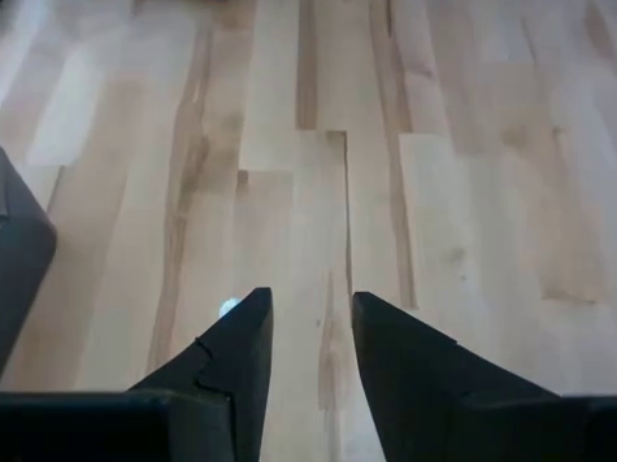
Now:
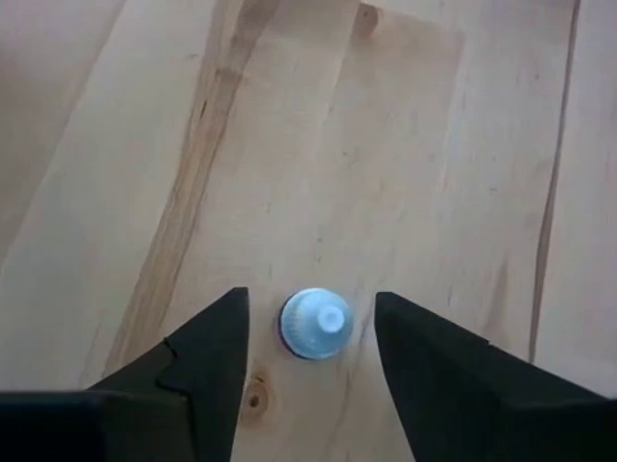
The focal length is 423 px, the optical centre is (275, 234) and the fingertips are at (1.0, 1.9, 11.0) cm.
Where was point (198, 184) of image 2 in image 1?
[176, 274]
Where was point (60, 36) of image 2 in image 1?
[93, 220]
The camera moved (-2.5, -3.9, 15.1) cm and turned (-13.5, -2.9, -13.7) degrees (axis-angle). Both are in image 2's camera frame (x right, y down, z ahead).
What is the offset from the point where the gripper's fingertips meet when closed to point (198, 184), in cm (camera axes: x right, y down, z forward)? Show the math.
Same point in image 1: (176, 274)
Lens distortion: small
Corrected for the turn = (176, 274) rotated by (13.5, 2.9, 13.7) degrees = (202, 153)
Shift in y = 153 − 184 = -31 px
Pixels from centre = 153 − 234 = -81 px
Depth = (focal length × move down − pixels from centre × move ahead) / shift = (423 × (-3.9) − (-81) × 15.1) / (-31) = (-1649.7 − (-1223.1)) / (-31) = -426.6 / (-31) = 13.8 cm
Right of the camera = (x − centre x) × depth / focal length = (198 − 275) × 13.8 / 423 = -2.5 cm
Down from the camera = (y − centre y) × depth / focal length = (184 − 234) × 13.8 / 423 = -1.6 cm
From the fingertips = (right, down, depth) − fingertips = (-2.5, -1.6, 13.8) − (1.0, 1.9, 11.0) = (-3.5, -3.5, 2.8) cm
Between the fingers? no
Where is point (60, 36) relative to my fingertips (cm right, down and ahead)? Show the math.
Same point in image 1: (93, 220)
Lens distortion: small
Corrected for the turn = (93, 220) rotated by (13.5, 2.9, 13.7) degrees = (130, 78)
Shift in x = 130 − 60 = 70 px
Pixels from centre = 130 − 275 = -145 px
Depth = (focal length × move right − pixels from centre × move ahead) / shift = (423 × (-2.5) − (-145) × 15.1) / 70 = (-1057.5 − (-2189.5)) / 70 = 1132 / 70 = 16.2 cm
Right of the camera = (x − centre x) × depth / focal length = (60 − 275) × 16.2 / 423 = -8.2 cm
Down from the camera = (y − centre y) × depth / focal length = (36 − 234) × 16.2 / 423 = -7.6 cm
From the fingertips = (right, down, depth) − fingertips = (-8.2, -7.6, 16.2) − (1.0, 1.9, 11.0) = (-9.2, -9.5, 5.2) cm
Between the fingers? no
